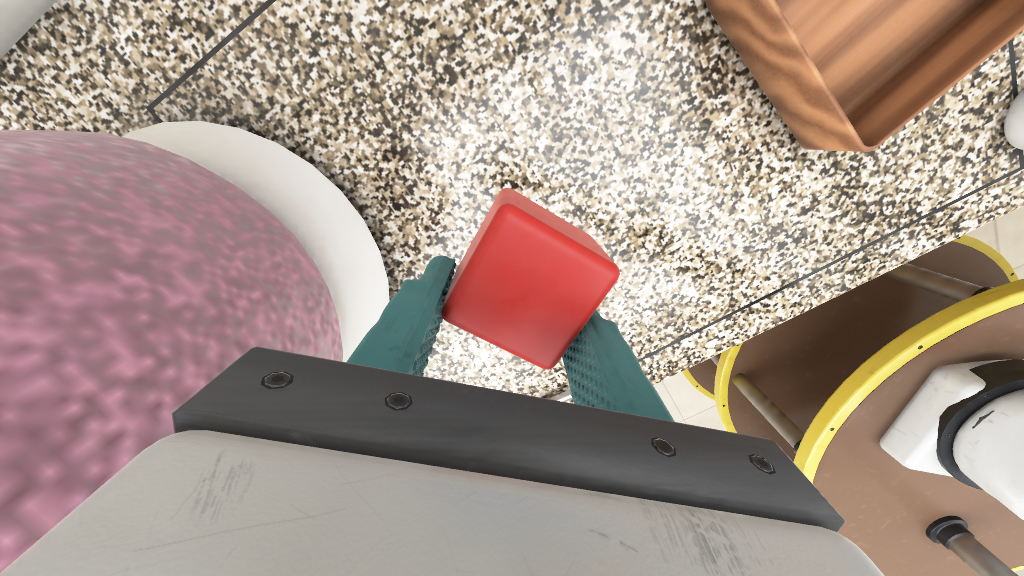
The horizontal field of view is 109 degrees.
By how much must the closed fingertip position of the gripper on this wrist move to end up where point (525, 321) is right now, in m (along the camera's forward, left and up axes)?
(-0.050, -0.008, -0.010)

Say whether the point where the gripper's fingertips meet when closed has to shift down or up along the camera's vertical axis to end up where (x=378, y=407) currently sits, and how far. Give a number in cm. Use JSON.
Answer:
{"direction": "down", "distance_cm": 1.8}

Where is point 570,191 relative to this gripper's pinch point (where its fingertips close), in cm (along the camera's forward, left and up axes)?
(19.4, -6.3, 10.1)

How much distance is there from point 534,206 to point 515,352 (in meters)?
0.059

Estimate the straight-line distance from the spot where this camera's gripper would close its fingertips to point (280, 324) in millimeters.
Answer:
149

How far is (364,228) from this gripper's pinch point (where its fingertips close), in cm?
23.9

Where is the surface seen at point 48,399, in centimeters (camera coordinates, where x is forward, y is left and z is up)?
(12.2, 15.3, -3.7)

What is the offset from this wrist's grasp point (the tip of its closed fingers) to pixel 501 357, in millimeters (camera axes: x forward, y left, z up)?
(268, 10, -83)

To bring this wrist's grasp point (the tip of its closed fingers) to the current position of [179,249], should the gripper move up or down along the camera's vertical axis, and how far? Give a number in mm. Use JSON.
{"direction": "up", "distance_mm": 22}

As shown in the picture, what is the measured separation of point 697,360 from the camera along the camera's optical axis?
459 millimetres

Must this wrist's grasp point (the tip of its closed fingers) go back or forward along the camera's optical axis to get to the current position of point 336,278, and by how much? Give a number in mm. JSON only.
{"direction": "forward", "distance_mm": 146}

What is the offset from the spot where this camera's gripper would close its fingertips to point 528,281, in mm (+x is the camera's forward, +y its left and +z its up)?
(-56, -9, 5)

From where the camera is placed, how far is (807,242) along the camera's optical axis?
40.4 centimetres

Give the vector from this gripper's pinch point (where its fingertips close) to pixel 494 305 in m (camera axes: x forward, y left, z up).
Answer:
(-0.052, 0.003, -0.004)

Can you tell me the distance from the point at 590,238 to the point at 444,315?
0.233ft

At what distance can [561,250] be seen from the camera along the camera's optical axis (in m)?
0.126

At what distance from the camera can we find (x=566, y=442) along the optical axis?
66mm

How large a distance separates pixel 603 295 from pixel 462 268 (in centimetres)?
5.3

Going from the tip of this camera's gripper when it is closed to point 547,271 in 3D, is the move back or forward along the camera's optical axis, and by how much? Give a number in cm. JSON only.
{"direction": "back", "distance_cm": 5.7}

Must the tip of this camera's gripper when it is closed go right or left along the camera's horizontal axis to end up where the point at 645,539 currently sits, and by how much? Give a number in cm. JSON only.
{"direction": "right", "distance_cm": 2.1}
